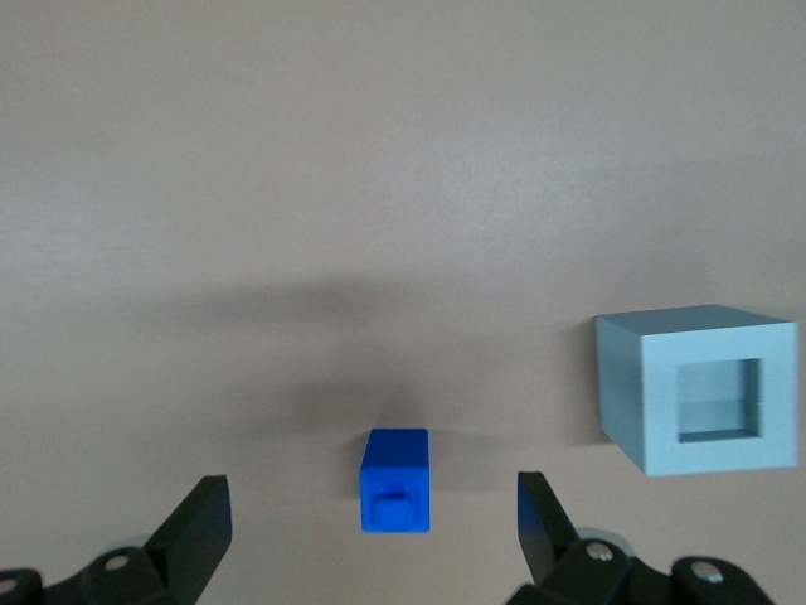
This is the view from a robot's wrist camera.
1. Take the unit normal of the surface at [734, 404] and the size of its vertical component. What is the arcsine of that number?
85°
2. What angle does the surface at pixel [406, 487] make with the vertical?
82°
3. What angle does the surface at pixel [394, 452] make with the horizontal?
89°
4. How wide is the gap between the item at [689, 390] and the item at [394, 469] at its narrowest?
13 centimeters
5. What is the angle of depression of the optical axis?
83°
